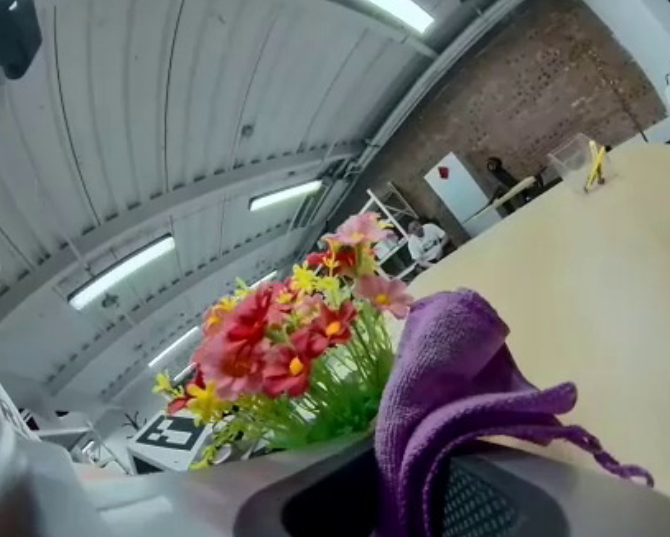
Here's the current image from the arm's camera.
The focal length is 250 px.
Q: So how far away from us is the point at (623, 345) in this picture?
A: 0.090 meters.
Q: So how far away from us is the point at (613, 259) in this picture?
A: 0.163 meters.
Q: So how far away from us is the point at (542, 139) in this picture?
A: 2.413 meters.
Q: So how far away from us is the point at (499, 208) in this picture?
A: 2.668 meters.
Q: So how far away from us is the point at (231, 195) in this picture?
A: 3.224 meters.
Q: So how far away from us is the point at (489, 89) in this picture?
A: 2.671 meters.
